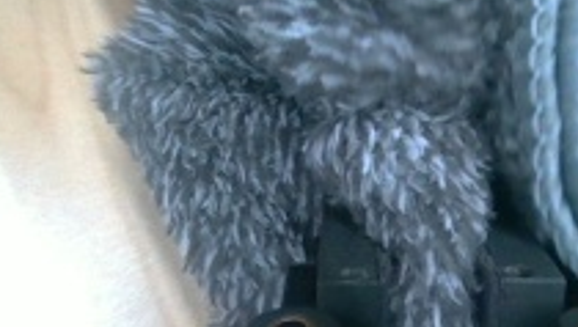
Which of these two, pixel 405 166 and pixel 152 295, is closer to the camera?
pixel 405 166

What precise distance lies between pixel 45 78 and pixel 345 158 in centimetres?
8.9

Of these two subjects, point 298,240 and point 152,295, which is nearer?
point 298,240

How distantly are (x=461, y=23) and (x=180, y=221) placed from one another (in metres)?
0.053

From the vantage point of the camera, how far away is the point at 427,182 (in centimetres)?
8.4

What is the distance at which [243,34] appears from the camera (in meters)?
0.099

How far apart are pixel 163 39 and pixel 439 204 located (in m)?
0.054

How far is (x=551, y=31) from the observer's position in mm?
83

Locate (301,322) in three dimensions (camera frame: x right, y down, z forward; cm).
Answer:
(0.2, 2.0, 7.3)

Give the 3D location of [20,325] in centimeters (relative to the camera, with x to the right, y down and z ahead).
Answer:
(-5.5, 3.4, 12.8)

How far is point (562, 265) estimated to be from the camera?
0.083 meters

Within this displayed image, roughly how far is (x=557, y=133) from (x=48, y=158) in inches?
4.26

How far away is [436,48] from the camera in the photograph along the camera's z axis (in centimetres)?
8.9

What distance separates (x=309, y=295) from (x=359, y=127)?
0.026 metres

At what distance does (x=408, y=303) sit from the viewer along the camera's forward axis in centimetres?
8.0

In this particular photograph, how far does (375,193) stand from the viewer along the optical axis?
0.085 meters

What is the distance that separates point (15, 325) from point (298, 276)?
71mm

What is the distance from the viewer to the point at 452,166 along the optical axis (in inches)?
3.33

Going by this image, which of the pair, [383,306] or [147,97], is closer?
[383,306]

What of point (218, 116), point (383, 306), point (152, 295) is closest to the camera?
point (383, 306)

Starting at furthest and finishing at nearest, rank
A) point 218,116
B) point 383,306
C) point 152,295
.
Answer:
point 152,295, point 218,116, point 383,306

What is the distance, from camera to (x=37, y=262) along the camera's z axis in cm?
13.2

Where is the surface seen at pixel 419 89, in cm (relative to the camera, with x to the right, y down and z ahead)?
(2.0, -1.1, 8.9)
